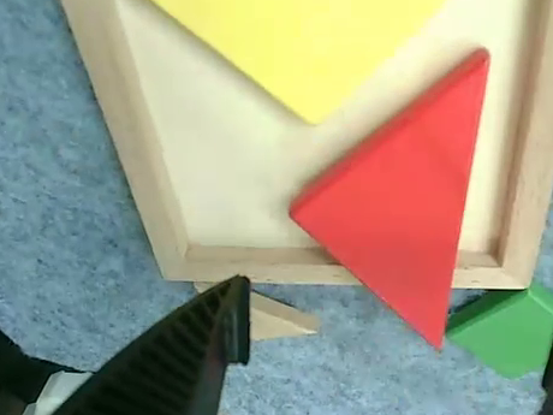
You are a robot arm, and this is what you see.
**Question:** depth of the red triangle at 406,205
**Answer:** 6.0 inches

**Question:** Which lies at a shorter distance from the camera: the spot at pixel 18,146 or the spot at pixel 540,395?
**Answer:** the spot at pixel 18,146

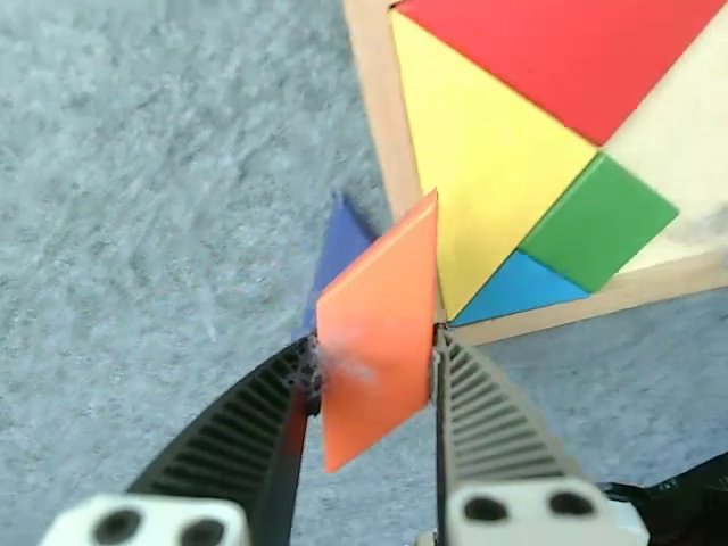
**Question:** depth of the spot at pixel 565,498
**Answer:** 2.9 inches

**Question:** Which lies at a shorter distance from the camera: the dark blue triangle at 338,243 or the spot at pixel 637,372?
**Answer:** the dark blue triangle at 338,243

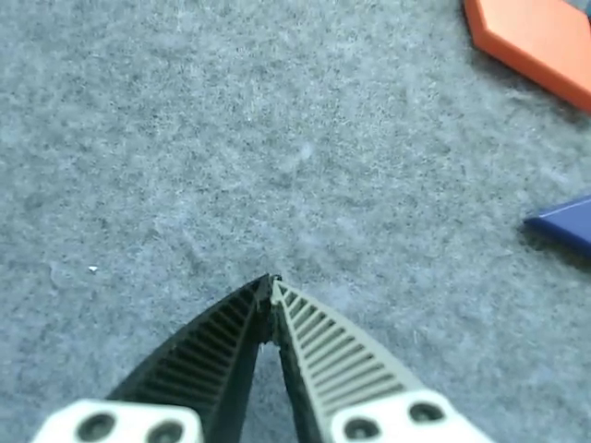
**Question:** depth of the orange parallelogram at 536,41
**Answer:** 5.6 inches

**Question:** Which lies at a shorter distance from the camera: the spot at pixel 330,334 or the spot at pixel 556,245?
**Answer:** the spot at pixel 330,334

